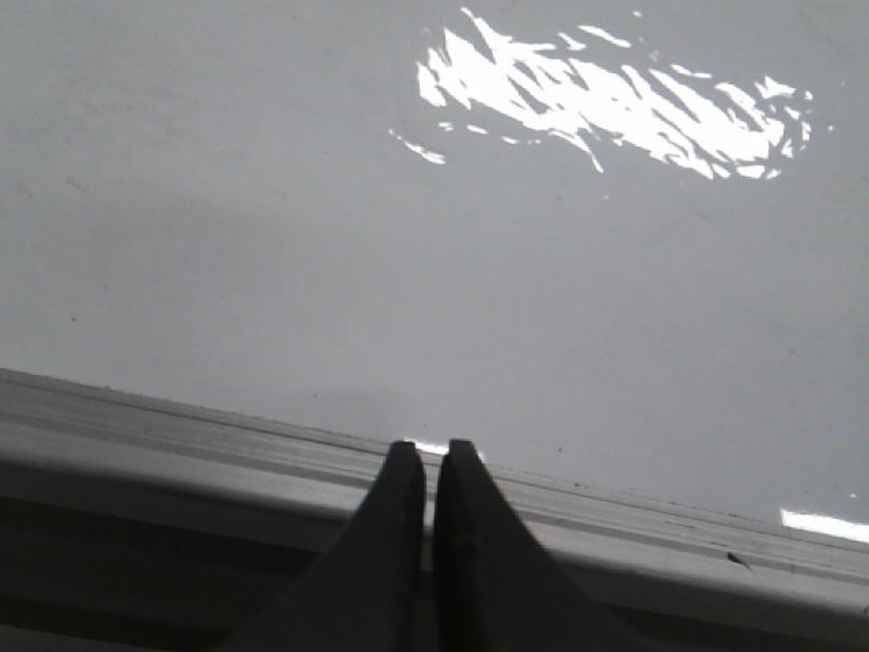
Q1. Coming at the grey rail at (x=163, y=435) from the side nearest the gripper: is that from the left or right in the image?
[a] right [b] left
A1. [a] right

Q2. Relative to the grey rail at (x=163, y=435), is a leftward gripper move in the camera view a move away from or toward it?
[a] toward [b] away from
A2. [a] toward

